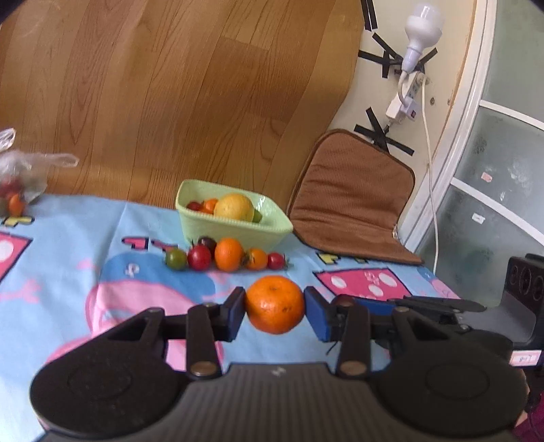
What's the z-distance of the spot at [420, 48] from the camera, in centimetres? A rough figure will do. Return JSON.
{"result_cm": 34}
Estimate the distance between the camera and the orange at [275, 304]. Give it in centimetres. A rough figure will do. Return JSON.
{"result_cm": 13}
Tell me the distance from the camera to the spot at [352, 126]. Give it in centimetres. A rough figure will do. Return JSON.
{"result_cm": 52}
